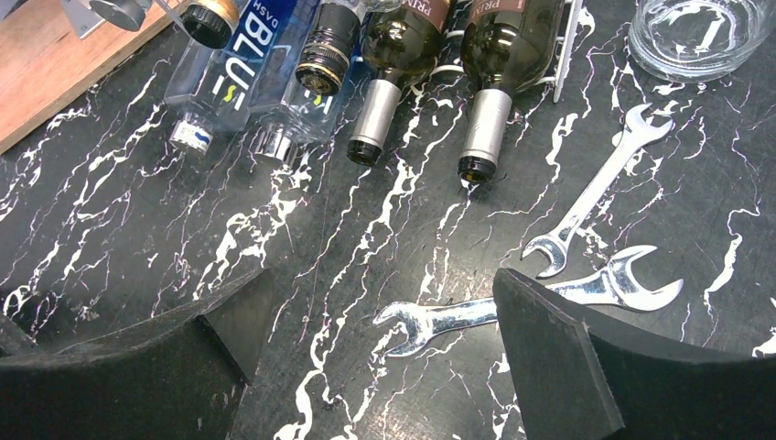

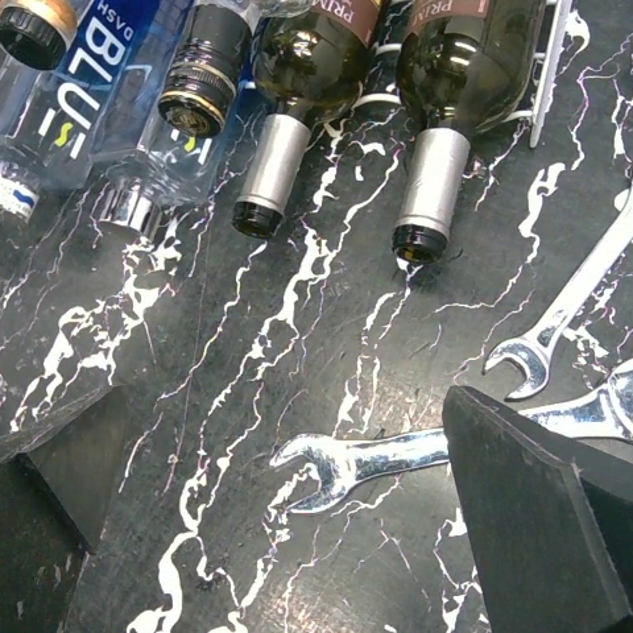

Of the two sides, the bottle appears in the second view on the right.
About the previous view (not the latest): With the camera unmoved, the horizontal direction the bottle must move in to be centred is left.
